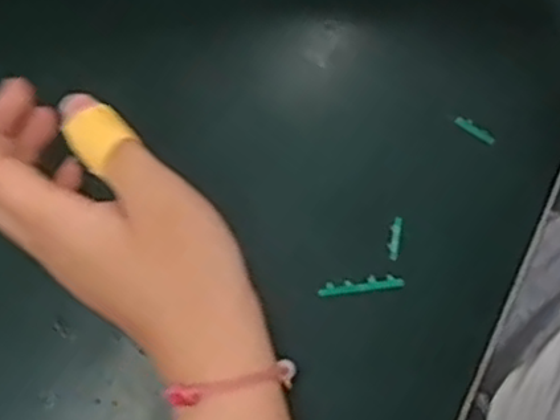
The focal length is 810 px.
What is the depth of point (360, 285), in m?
0.355
